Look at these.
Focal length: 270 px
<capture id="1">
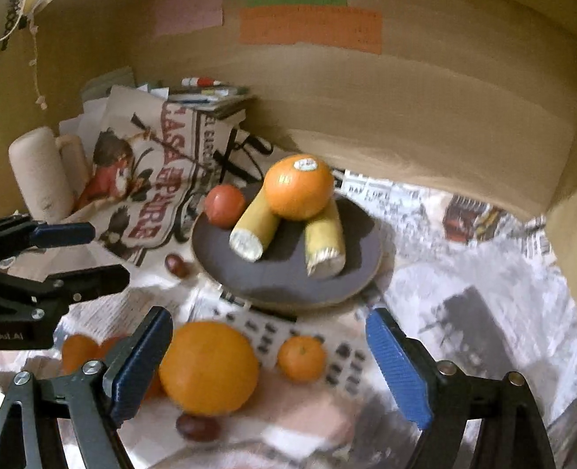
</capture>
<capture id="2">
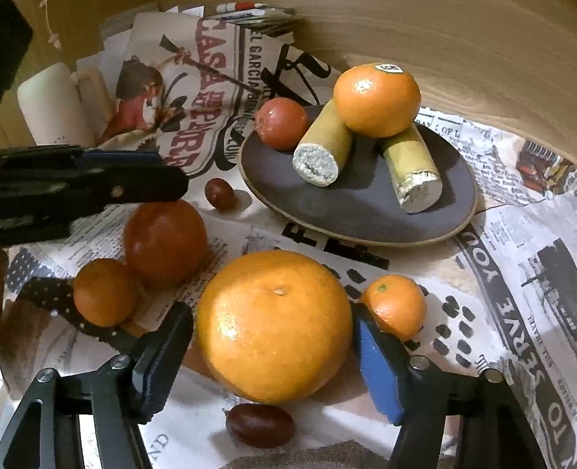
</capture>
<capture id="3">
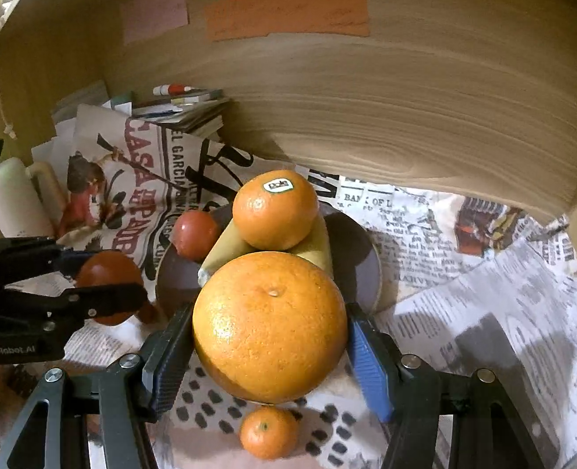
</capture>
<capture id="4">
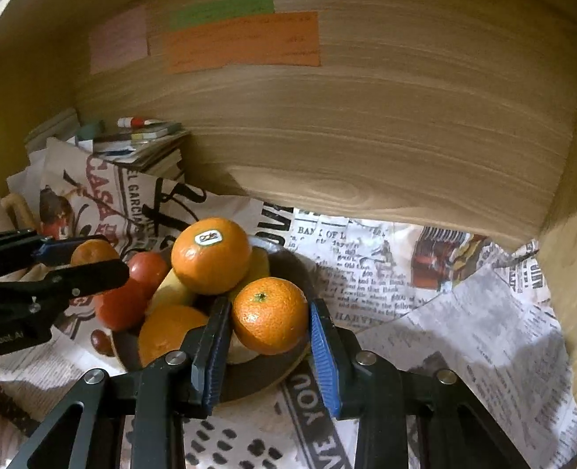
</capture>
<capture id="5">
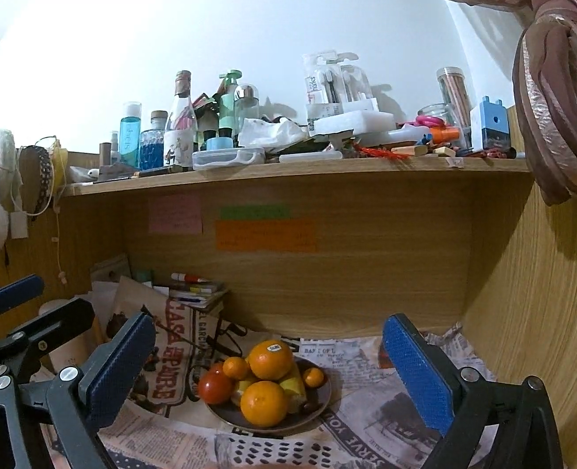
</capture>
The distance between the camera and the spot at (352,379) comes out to 417 millimetres.
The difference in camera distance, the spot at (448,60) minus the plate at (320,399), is 73 millimetres.
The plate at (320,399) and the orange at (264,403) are 100 millimetres apart.
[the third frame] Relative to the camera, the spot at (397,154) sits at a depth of 307 millimetres.
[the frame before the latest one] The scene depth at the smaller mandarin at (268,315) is 106 millimetres.
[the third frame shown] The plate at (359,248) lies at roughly 243 millimetres from the camera.
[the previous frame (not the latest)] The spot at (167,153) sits 329 millimetres from the camera.
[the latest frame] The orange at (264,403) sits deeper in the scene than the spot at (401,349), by 200 millimetres.
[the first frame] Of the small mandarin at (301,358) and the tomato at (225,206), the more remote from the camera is the tomato.
